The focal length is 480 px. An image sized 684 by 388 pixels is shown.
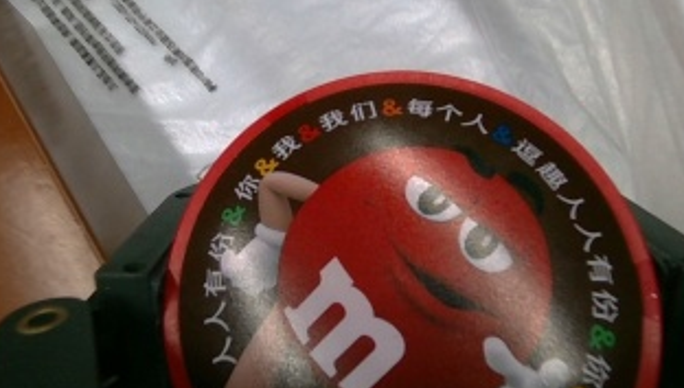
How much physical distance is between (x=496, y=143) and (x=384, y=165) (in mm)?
16

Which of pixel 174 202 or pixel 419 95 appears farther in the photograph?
pixel 174 202

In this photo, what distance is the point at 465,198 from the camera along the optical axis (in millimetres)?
66

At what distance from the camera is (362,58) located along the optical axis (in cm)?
17.1

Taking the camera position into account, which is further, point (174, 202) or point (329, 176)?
point (174, 202)

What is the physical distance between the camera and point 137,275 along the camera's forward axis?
69 mm

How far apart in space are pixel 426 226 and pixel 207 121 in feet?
0.388

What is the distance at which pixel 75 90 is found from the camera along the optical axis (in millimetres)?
168

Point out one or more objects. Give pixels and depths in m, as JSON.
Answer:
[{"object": "red cartoon lid", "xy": [411, 264], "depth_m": 0.063}]

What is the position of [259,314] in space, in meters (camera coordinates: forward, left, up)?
(0.064, 0.011, -0.016)

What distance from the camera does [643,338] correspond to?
5.9 cm

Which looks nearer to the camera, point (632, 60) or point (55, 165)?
point (55, 165)

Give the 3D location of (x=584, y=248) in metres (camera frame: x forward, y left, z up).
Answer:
(0.063, -0.032, -0.007)

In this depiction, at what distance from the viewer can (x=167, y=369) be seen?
0.070 m

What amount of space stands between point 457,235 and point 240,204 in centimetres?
3.1

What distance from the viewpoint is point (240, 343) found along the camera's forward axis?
0.064 m

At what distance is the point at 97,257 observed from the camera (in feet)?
0.295

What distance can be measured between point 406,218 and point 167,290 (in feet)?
0.117
